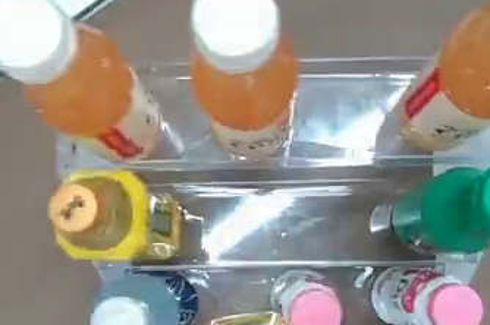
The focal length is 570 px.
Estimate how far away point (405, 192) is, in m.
0.56
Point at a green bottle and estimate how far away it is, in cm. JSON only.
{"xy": [465, 207], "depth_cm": 37.5}
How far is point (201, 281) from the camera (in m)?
0.61
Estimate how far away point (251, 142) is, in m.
0.38
